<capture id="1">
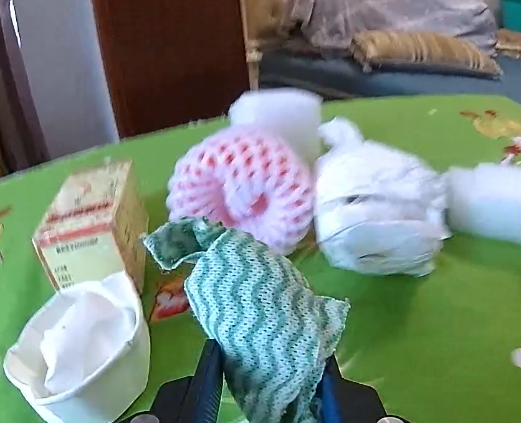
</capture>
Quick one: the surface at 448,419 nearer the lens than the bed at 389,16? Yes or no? yes
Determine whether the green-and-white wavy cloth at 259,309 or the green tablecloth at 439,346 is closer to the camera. the green-and-white wavy cloth
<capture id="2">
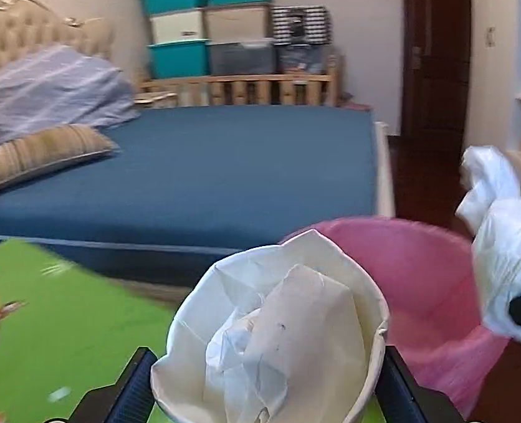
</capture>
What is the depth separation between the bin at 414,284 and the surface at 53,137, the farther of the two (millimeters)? about 787 millimetres
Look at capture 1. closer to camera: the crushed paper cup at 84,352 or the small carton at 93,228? the crushed paper cup
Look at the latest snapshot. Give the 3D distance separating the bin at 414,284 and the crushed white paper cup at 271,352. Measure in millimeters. about 389 millimetres
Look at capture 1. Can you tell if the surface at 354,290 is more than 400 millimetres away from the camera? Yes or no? no
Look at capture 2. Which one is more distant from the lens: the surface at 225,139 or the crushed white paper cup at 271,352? the surface at 225,139
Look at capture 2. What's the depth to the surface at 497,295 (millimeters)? about 165 millimetres
